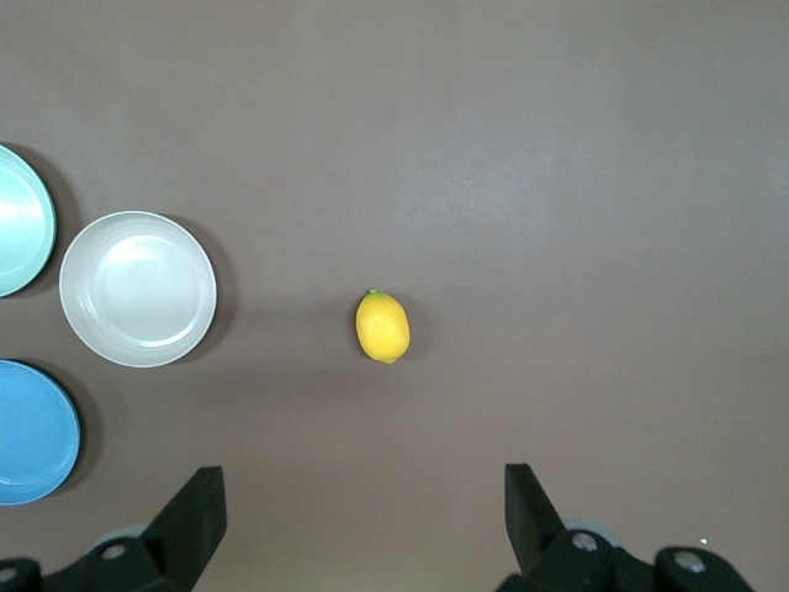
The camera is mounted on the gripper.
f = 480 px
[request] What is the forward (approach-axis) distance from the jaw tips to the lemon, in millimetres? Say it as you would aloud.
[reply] three hundred ninety-seven millimetres
